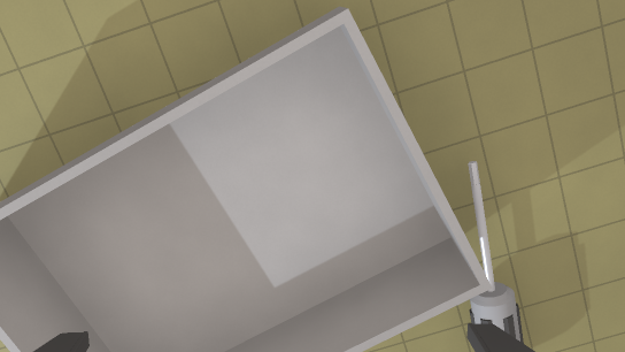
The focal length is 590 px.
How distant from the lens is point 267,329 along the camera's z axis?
28.9cm

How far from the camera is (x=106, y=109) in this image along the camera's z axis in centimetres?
26.0

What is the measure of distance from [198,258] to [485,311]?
13.5 cm

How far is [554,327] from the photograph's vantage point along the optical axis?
0.968ft

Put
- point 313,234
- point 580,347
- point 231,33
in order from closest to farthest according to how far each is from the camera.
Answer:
point 231,33 → point 313,234 → point 580,347

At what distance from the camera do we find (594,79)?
260 millimetres

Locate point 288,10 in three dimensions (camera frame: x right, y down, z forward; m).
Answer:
(-0.010, -0.069, 0.250)

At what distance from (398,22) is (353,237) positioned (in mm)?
98

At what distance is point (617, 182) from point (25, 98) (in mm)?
268

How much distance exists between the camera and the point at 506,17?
252 mm

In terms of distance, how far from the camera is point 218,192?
269 mm

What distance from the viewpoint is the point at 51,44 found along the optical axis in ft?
0.827

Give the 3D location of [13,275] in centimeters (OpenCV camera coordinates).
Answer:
(-12.8, 4.3, 25.4)

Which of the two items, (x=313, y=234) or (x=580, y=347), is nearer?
(x=313, y=234)

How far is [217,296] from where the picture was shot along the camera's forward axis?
284 mm

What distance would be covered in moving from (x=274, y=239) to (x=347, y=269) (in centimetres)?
3.8
